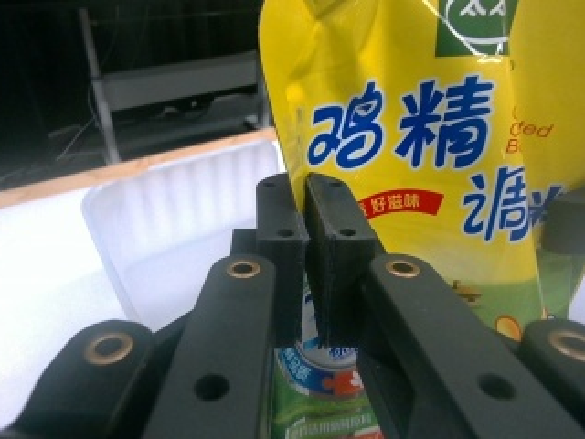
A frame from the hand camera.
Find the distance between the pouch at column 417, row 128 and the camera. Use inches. 4.2
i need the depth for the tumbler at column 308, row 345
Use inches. not in this picture
